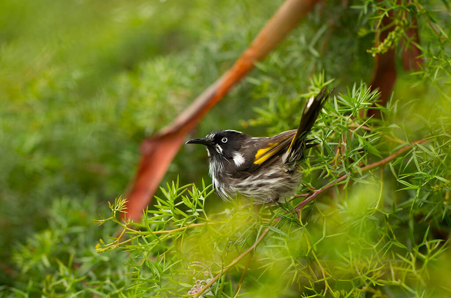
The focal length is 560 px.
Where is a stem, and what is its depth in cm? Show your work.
Location: (362, 169)
Opposite edges: (296, 206), (430, 138)
Apparent span = √((430 − 296)² + (206 − 138)²) = 150 px
Actual span ≈ 11.7 cm
Depth = focal length × actual span / apparent span = 560 × 11.7 / 150 = 43.7 cm
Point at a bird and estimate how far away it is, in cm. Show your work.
Location: (260, 159)
Opposite edges: (212, 183), (331, 91)
Apparent span = √((331 − 212)² + (183 − 91)²) = 150 px
Actual span ≈ 13.8 cm
Depth = focal length × actual span / apparent span = 560 × 13.8 / 150 = 51.5 cm
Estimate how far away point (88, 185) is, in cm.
71.9
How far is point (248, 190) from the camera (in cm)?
51.2
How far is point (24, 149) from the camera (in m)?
0.656
